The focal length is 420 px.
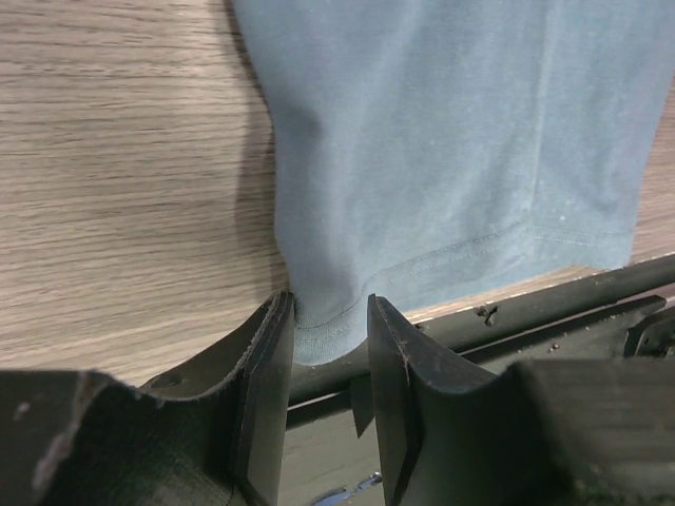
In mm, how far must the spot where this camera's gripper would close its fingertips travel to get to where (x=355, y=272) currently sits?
22

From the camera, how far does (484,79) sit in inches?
6.39

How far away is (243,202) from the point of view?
0.494ft

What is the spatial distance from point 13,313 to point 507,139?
7.68 inches

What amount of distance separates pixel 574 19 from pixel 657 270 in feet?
0.792

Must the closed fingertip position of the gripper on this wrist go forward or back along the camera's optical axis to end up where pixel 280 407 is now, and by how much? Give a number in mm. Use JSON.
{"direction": "back", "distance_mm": 32}

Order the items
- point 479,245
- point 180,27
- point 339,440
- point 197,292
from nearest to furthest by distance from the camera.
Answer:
point 180,27 → point 197,292 → point 479,245 → point 339,440

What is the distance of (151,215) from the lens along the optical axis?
13.8cm

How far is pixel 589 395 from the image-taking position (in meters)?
0.033

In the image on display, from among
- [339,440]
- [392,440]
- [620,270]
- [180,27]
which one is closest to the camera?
[392,440]

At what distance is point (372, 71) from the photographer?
0.139 meters

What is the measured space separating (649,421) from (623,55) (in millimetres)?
222

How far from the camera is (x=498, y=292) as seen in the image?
22.9cm

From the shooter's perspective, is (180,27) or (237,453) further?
(180,27)

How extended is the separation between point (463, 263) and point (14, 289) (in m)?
0.172

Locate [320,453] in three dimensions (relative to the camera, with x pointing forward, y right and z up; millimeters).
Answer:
(214, -10, -103)

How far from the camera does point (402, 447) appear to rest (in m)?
0.077

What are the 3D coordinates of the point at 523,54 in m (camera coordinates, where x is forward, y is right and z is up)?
(0.166, 0.075, 0.081)

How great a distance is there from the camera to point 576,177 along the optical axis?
206 millimetres

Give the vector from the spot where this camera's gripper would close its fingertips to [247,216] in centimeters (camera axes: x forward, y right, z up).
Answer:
(0.4, -3.0, 3.2)

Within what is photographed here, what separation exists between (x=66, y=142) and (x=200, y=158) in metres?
0.038

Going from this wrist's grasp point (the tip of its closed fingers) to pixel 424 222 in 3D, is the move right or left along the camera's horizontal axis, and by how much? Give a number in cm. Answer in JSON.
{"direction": "right", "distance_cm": 3.9}

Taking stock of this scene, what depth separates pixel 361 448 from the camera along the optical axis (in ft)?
0.744

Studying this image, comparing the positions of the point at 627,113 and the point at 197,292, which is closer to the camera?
the point at 197,292

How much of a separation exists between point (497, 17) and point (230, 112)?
106mm

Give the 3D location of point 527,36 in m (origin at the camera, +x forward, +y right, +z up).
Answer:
(0.164, 0.076, 0.087)
